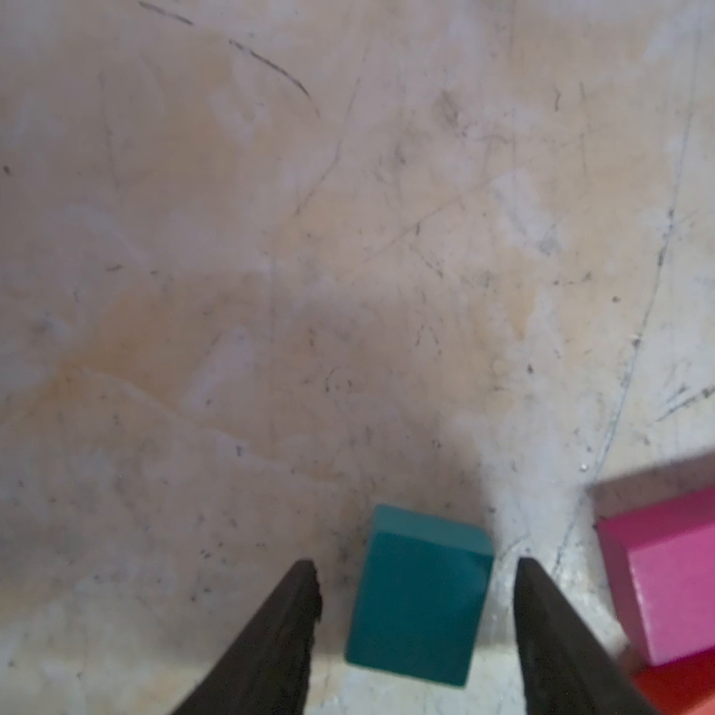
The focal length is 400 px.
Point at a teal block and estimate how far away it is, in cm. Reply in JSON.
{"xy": [420, 602], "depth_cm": 9.0}
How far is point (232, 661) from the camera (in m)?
0.065
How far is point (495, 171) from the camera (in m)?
0.106
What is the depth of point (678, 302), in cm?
10.8
